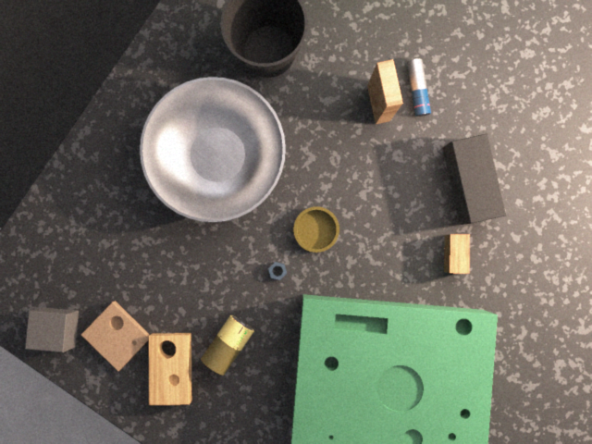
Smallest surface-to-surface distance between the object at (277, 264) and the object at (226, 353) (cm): 6.0
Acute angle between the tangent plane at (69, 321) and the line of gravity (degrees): 1
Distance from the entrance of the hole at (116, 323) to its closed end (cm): 0.8
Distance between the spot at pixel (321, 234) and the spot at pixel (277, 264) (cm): 6.3
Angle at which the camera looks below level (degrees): 88
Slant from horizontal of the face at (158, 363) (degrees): 0
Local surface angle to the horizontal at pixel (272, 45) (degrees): 0
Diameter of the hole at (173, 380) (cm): 1.4
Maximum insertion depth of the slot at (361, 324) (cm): 1.2
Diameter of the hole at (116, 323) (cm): 1.7
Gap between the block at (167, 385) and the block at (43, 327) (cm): 8.9
